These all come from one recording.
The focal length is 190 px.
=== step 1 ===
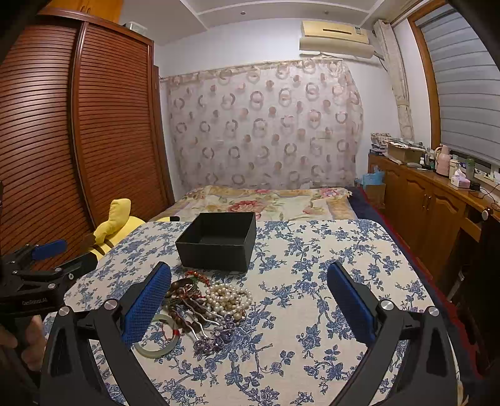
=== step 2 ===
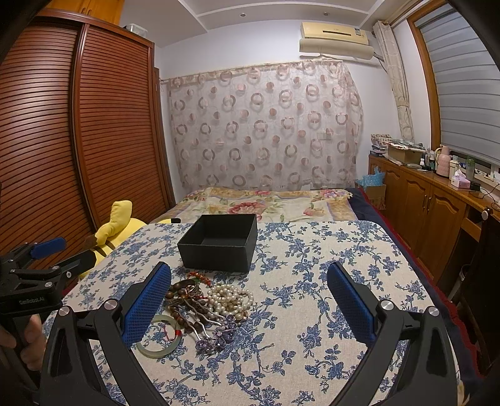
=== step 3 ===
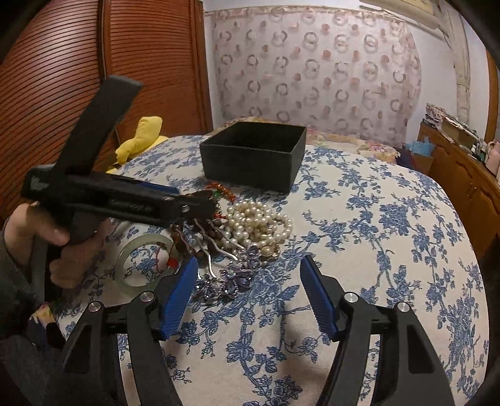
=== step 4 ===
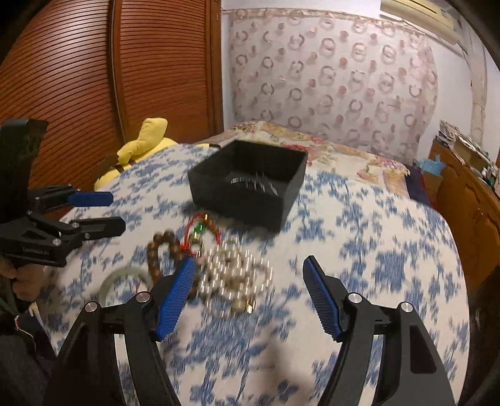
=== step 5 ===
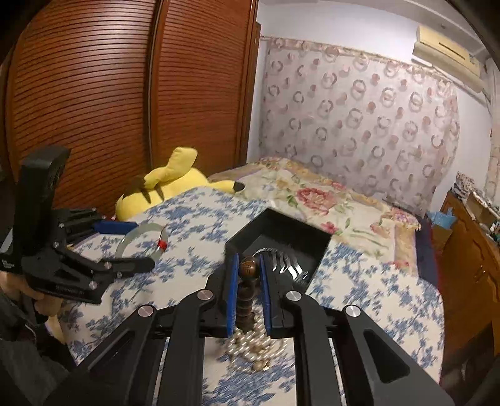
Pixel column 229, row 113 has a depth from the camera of 1.17 m.
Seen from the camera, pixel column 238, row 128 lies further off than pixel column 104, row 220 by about 1.11 m.
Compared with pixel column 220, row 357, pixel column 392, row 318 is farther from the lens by 0.03 m.
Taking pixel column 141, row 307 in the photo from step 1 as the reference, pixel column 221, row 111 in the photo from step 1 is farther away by 1.93 m.
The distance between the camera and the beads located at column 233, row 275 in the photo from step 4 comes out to 0.16 m.
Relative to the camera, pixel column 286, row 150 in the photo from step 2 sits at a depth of 2.09 m.
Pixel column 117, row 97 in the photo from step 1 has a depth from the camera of 0.81 m.
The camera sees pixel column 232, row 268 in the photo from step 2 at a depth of 0.33 m.
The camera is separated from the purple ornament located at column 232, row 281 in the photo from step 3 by 0.14 m.
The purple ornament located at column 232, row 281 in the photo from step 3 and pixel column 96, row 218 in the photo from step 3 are 0.13 m apart.
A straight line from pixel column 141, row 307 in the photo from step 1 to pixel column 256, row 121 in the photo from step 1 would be 2.20 m long.
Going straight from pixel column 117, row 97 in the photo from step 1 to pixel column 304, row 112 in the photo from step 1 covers 1.81 m.
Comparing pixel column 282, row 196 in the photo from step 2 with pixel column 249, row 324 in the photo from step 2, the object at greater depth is pixel column 282, row 196 in the photo from step 2.
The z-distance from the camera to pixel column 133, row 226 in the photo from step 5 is 0.21 m.
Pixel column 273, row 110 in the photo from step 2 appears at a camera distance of 1.94 m.
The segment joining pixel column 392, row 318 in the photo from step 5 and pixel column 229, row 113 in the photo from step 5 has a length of 1.32 m.
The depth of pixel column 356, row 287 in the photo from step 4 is 0.16 m.
